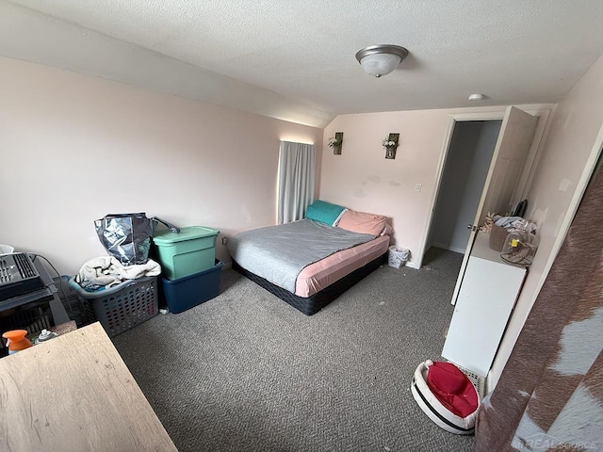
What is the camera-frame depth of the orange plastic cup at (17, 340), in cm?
93.7
